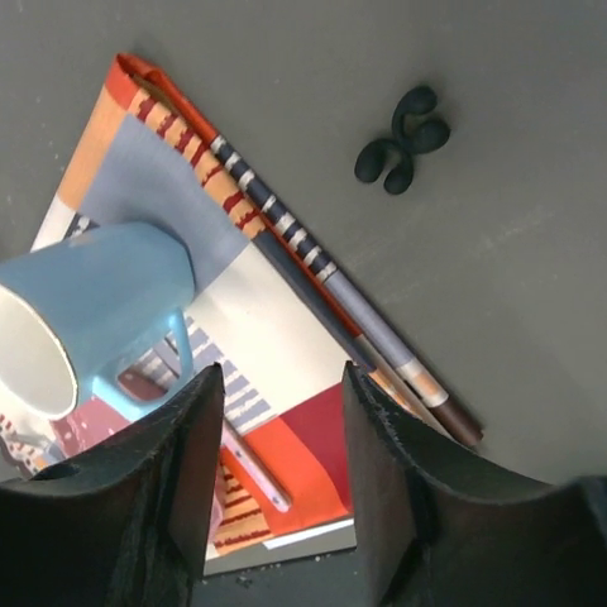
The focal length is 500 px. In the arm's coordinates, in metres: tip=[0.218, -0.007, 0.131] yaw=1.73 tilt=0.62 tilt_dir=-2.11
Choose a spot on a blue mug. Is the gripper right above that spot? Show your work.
Blue mug: at (56, 319)
Going straight down, the gripper lands at: (405, 247)
Gap right in the picture ≈ -0.125 m
Gap up in the picture ≈ -0.022 m
Picture right, in the arm's axes = (cos(yaw), sin(yaw)) = (cos(1.73), sin(1.73)) = (-0.159, 0.987)
Picture up, in the arm's axes = (-sin(yaw), cos(yaw)) = (-0.987, -0.159)
Move = gap right * picture right + gap up * picture up = -0.125 * (-0.159, 0.987) + (-0.022) * (-0.987, -0.159) = (0.042, -0.120) m
New position = tip + move = (0.218, -0.007) + (0.042, -0.120) = (0.260, -0.127) m
Length of the move = sqrt(0.042^2 + (-0.120)^2) = 0.127 m
Lined up (within 0.02 m)? 0.127 >= 0.02, so no
